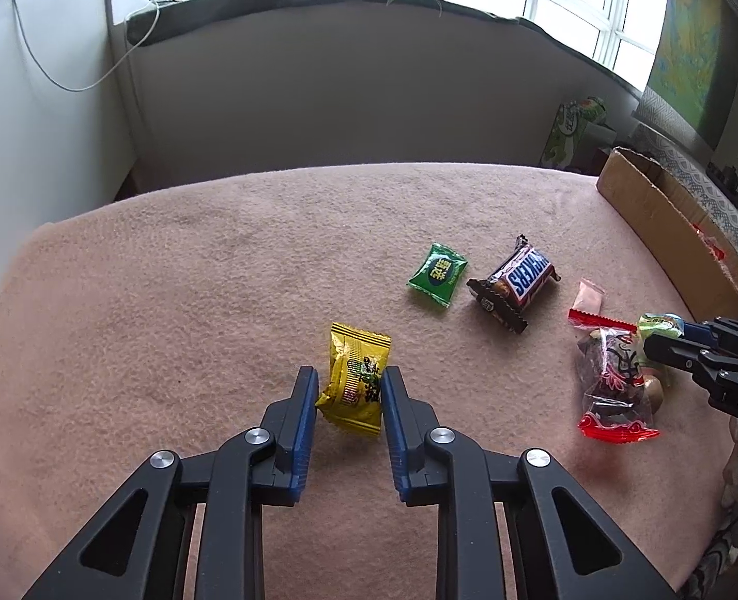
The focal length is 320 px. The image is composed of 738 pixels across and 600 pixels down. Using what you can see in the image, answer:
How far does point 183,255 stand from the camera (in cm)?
17.3

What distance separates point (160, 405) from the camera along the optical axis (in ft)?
0.383

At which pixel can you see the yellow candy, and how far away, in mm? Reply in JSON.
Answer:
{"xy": [353, 386], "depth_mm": 109}

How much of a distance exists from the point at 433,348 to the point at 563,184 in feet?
0.909

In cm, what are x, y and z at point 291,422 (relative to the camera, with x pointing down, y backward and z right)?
(3.5, -8.3, -2.1)

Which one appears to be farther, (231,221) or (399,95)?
(399,95)

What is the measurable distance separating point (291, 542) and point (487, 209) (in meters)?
0.248

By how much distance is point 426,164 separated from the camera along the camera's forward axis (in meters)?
0.267

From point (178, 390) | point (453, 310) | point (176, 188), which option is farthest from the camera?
point (176, 188)

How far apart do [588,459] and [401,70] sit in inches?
27.75

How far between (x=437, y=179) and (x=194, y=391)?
0.776ft

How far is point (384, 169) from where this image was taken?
0.252 meters

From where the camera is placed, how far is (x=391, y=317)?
0.162 m

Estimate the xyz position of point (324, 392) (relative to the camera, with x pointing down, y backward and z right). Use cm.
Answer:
(3.3, -11.0, -1.6)

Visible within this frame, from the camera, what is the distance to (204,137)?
53.3cm

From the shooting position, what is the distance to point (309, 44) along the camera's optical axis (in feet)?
1.478

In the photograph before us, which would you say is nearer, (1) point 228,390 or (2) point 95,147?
(1) point 228,390

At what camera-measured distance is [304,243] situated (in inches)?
7.39
